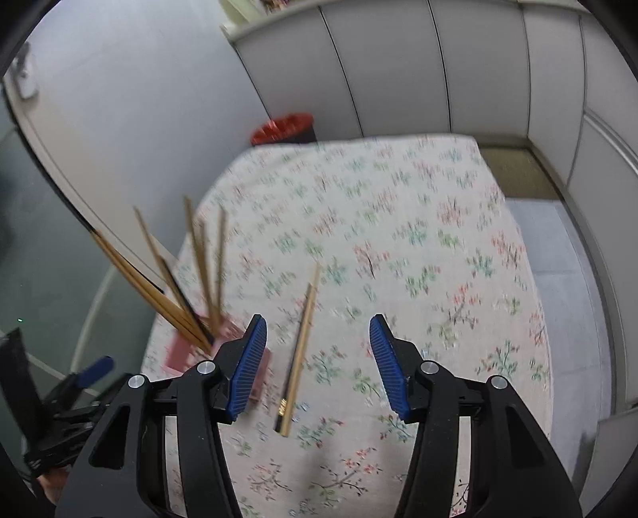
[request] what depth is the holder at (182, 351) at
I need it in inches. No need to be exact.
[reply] 9 inches.
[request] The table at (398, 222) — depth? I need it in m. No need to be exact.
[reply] 0.35 metres.
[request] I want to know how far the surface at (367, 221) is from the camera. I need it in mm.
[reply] 375 millimetres.
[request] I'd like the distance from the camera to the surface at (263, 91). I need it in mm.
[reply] 893 millimetres.
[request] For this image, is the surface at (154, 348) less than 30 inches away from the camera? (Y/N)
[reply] Y.
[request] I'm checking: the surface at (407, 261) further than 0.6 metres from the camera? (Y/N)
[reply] N.
